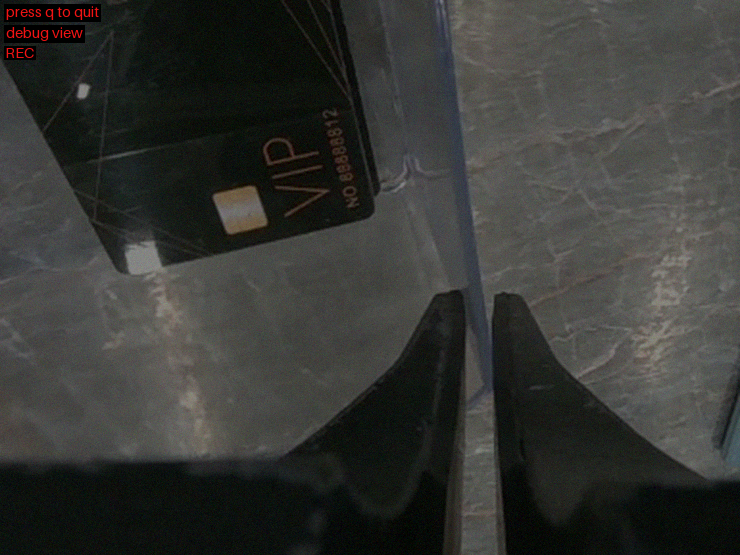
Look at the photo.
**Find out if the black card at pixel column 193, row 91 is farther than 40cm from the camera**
no

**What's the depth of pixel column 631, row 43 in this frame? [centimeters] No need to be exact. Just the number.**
17

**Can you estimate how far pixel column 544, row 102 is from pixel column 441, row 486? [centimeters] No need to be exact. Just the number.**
13

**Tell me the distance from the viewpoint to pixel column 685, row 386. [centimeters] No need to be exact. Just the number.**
27

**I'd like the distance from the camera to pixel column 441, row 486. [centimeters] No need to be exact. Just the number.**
7

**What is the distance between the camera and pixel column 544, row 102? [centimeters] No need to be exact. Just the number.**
18

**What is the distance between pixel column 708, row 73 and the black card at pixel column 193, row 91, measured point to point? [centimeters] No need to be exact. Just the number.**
11

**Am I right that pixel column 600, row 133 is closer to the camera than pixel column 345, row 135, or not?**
no

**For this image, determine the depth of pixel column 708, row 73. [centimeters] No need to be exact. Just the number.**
18

